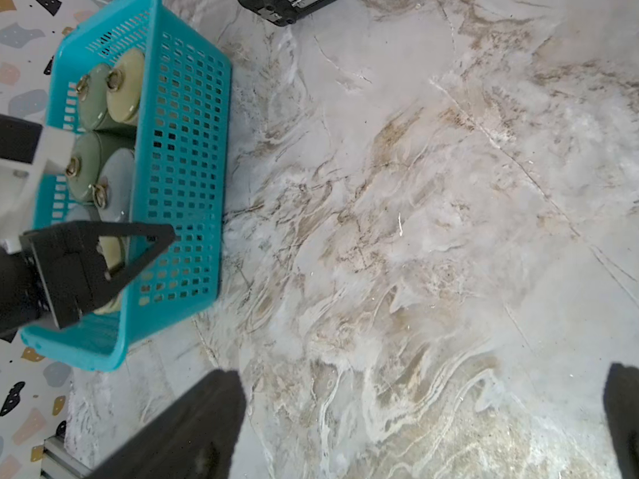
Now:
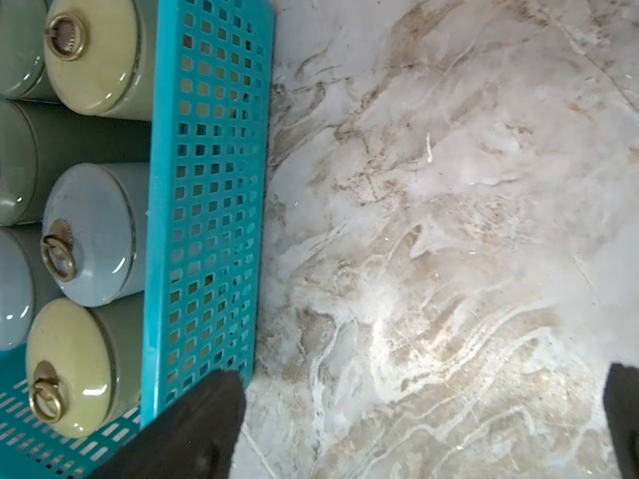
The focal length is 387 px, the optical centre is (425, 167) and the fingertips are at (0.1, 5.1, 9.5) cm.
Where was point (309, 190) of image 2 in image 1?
[321, 262]
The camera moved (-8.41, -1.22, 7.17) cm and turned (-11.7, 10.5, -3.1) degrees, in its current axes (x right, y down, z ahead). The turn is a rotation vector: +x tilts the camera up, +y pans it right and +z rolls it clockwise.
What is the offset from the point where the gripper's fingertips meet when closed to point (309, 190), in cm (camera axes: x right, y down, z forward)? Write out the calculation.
Same point in image 1: (321, 262)
Lens distortion: small
With the camera's turn undone = (321, 262) rotated by (11.7, -10.5, 3.1) degrees = (241, 177)
Parallax in x = 241 - 309 = -68 px
Pixels from centre = 241 - 425 = -184 px
Depth = (focal length · move right - pixels from centre · move ahead) / parallax = (387 · (-8.41) - (-184) · 7.17) / (-68) = (-3254.67 - (-1319.28)) / (-68) = -1935.39 / (-68) = 28.5 cm
Right of the camera ≈ -8.5 cm
Down from the camera ≈ 1.5 cm
From the fingertips = (right, down, depth) - fingertips = (-8.5, 1.5, 28.5) - (0.1, 5.1, 9.5) = (-8.6, -3.6, 19.0) cm
Between the fingers? no
